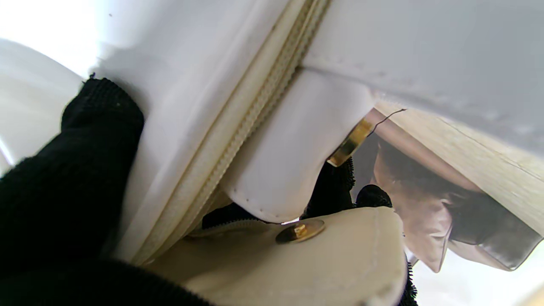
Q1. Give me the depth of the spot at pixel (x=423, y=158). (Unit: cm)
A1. 42.6 cm

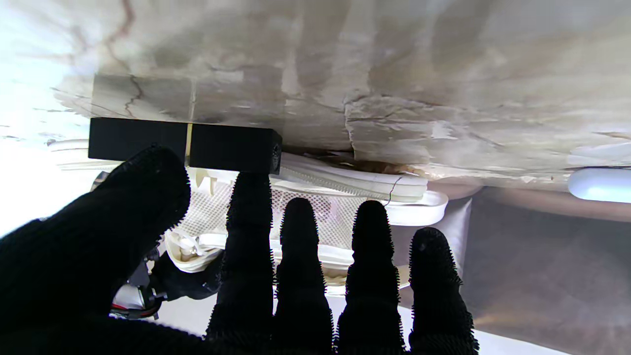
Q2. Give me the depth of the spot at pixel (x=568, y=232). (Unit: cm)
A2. 37.5 cm

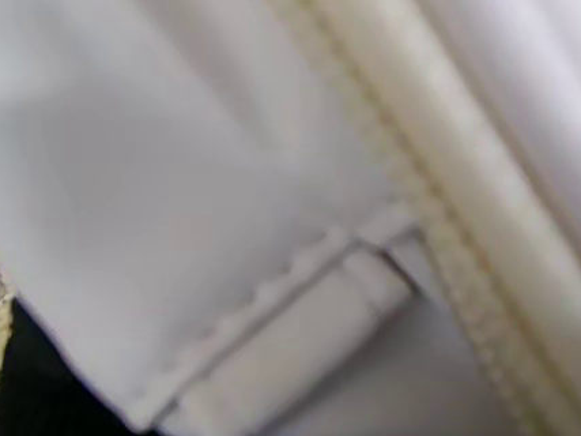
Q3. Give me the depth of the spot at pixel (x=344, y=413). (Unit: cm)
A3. 6.5 cm

